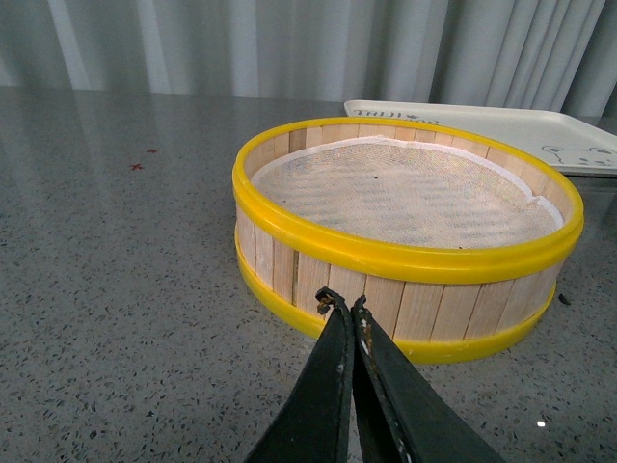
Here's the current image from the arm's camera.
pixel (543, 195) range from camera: 0.264 meters
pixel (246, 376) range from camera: 0.183 meters
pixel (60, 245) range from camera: 0.270 meters
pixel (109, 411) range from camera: 0.163 meters
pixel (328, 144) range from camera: 0.342 meters
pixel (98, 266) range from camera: 0.251 meters
